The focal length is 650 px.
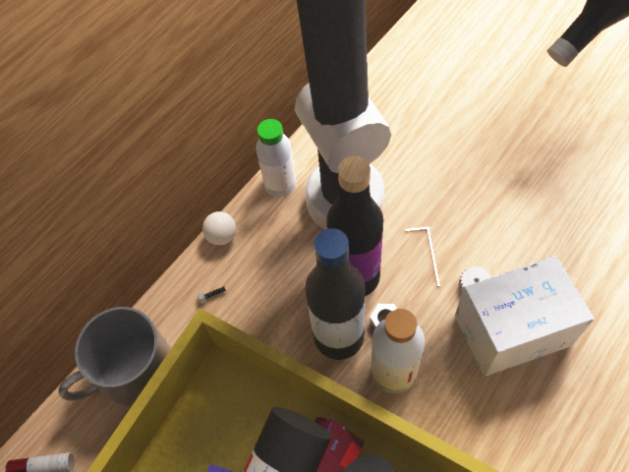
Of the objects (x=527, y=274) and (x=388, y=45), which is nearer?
(x=527, y=274)

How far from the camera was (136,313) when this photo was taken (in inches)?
28.28

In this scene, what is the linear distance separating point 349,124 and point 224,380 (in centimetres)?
32.5

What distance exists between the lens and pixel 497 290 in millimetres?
700

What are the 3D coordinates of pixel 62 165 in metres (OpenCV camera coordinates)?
(-0.405, -0.113, 1.030)

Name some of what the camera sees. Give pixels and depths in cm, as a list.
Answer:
- mug [116,356]: 77.3 cm
- hex key [431,251]: 81.6 cm
- bottle [335,298]: 62.3 cm
- ball [219,228]: 80.9 cm

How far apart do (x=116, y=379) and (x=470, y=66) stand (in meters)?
0.653

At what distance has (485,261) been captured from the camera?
2.656 ft

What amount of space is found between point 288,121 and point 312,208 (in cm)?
80.2

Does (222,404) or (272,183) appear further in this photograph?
(272,183)

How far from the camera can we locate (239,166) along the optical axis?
4.933 feet

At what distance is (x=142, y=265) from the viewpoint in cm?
138.2

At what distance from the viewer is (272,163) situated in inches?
31.71

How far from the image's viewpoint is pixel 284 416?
0.584m

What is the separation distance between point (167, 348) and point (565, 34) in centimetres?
57.8

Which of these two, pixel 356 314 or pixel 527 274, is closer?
pixel 356 314

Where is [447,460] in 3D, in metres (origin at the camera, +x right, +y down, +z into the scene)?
(0.129, 0.218, 0.638)

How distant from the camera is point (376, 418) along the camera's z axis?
0.651 meters
